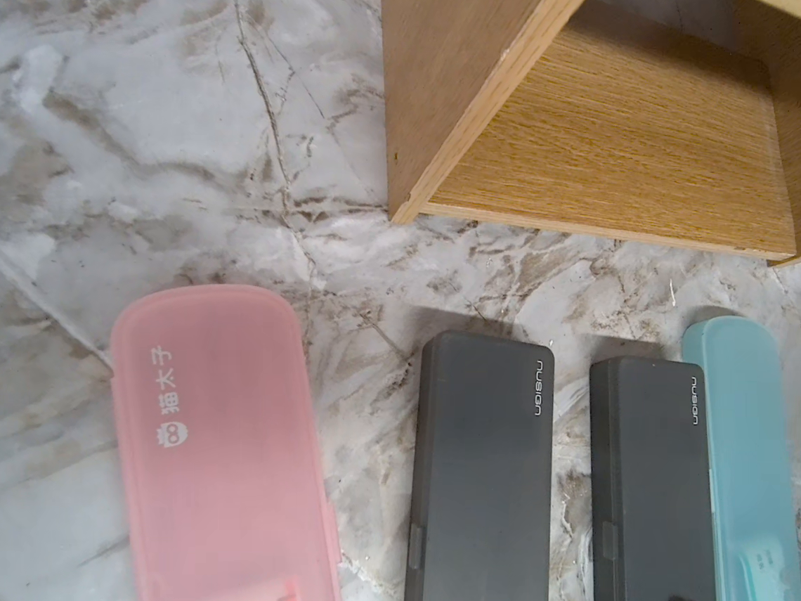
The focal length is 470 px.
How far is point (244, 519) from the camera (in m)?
0.194
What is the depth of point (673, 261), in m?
0.332
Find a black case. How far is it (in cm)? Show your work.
Pixel: (477, 559)
Endpoints: (407, 548), (548, 552)
Apparent span = sqrt((548 - 407)^2 + (552 - 548)^2) = 141 px
Physical span: about 7.1 cm
Distance from the camera = focal length * physical span / apparent span = 470 * 7.1 / 141 = 23.7 cm
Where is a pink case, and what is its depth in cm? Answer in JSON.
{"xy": [234, 539], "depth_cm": 19.2}
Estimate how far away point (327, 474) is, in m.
0.227
